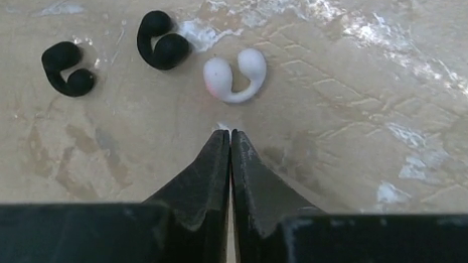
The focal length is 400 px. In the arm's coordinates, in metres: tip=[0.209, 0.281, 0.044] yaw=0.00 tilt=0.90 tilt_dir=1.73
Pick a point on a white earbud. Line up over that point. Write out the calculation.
White earbud: pixel (216, 76)
Going straight down, the gripper lands at: (244, 131)
Gap right in the image ~ -0.011 m
Gap up in the image ~ 0.025 m
Image right, in the arm's axes = (cos(yaw), sin(yaw)) = (cos(0.00), sin(0.00)) = (1.000, 0.000)
Image up, in the arm's axes = (-sin(yaw), cos(yaw)) = (0.000, 1.000)
Move = gap right * image right + gap up * image up = -0.011 * (1.000, 0.000) + 0.025 * (0.000, 1.000) = (-0.011, 0.025) m
New position = tip + move = (0.209, 0.281) + (-0.011, 0.025) = (0.198, 0.306) m
Length of the move = sqrt((-0.011)**2 + 0.025**2) = 0.027 m
Lined up already (within 0.02 m)? 0.027 >= 0.02, so no
